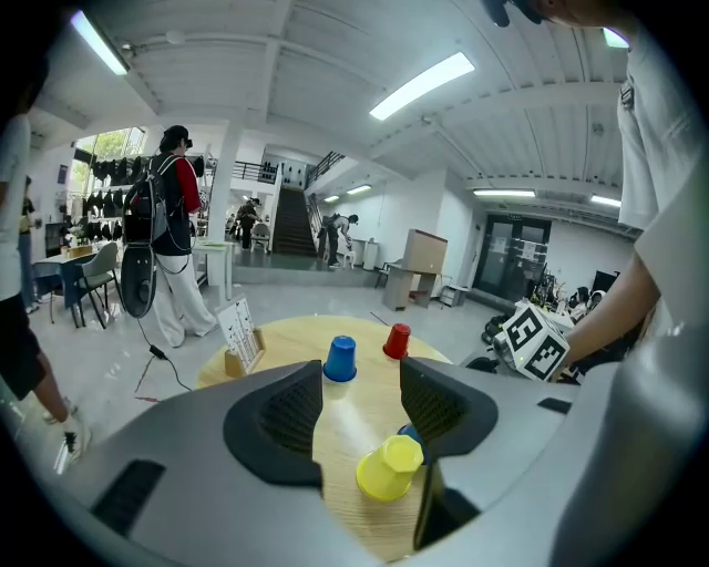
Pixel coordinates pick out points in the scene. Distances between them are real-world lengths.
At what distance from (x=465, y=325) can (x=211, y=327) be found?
137.53 inches

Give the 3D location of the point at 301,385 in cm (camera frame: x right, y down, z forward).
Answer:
(-2.6, 5.0, 7.0)

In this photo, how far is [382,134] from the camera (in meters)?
2.235

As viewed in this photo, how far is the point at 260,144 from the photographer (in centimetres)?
382.7

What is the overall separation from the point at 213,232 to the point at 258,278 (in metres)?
1.038

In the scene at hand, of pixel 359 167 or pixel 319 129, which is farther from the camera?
pixel 359 167

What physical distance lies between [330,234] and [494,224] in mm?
4505

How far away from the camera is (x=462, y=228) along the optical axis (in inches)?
135.20

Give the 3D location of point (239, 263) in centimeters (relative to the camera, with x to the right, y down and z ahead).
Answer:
(-206.3, -31.0, 262.3)

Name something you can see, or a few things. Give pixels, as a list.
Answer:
- person [166,233]
- yellow cup [391,468]

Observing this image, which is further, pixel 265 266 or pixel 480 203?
pixel 480 203

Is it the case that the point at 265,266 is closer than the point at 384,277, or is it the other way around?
the point at 265,266

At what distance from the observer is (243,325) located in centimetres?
29.2

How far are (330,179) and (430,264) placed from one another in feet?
11.399

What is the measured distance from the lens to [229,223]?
3.430 meters

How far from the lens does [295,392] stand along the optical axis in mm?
65

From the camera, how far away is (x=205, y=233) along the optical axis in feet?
6.329

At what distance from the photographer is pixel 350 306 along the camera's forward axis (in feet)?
8.430
